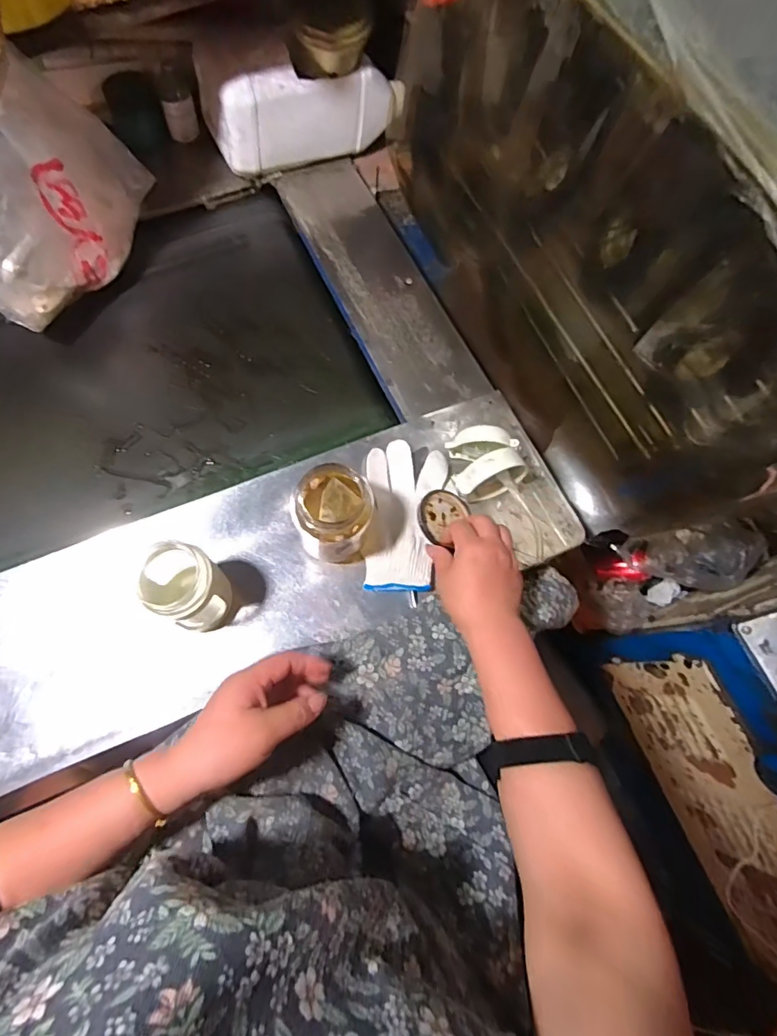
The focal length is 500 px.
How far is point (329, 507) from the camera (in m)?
0.490
